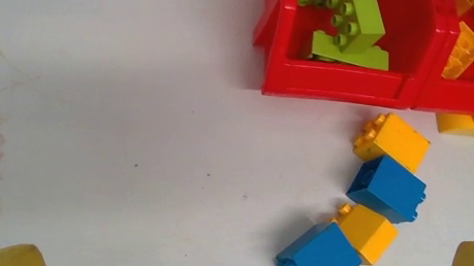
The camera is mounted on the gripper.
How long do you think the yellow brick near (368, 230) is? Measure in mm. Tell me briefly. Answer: close to 40 millimetres
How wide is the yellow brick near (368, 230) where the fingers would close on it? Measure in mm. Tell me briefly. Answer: About 27 millimetres across.
